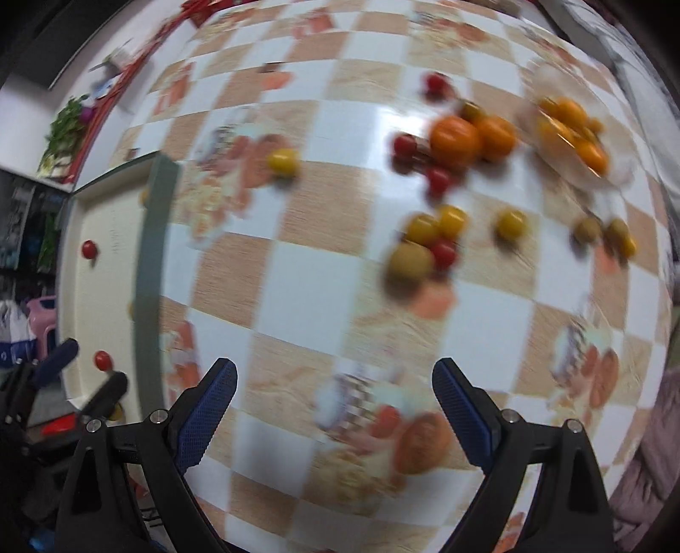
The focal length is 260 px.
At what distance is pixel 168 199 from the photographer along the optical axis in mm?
207

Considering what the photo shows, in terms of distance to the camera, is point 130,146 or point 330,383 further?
point 130,146

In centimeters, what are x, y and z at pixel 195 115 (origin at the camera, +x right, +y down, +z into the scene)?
(-15.5, -19.6, 21.4)

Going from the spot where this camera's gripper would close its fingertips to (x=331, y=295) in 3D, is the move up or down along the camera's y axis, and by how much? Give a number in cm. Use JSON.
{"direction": "up", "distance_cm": 3.3}

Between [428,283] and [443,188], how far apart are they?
0.069 meters

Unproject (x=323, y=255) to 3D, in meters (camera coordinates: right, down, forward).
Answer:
(-0.007, -0.024, 0.179)

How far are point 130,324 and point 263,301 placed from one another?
15.9 centimetres

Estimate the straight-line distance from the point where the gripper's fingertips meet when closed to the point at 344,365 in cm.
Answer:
4.6

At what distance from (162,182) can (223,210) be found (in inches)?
3.40

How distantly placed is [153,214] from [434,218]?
0.790ft

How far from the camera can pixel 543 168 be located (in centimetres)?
15.2

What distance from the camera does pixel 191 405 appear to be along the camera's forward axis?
6.2cm

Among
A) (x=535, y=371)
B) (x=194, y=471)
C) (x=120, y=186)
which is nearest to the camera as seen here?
(x=535, y=371)

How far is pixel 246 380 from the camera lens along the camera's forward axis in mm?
183

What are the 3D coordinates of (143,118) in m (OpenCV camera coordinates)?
(-0.266, -0.241, 0.231)

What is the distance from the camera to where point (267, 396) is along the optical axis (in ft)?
0.590

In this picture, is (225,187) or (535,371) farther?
(225,187)

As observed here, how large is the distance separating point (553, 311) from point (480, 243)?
8.2 centimetres

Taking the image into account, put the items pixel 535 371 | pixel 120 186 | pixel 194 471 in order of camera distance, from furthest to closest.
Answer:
1. pixel 120 186
2. pixel 194 471
3. pixel 535 371

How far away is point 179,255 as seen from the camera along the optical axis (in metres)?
0.201

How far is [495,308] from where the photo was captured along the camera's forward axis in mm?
156

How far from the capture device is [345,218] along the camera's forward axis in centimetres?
17.8

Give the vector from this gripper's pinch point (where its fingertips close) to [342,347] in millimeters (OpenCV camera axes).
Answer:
(5, 2, 44)

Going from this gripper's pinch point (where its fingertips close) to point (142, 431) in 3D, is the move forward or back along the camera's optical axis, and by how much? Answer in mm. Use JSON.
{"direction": "back", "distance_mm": 81}

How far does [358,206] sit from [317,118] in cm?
9.2

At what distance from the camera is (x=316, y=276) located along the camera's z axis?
17.9 centimetres
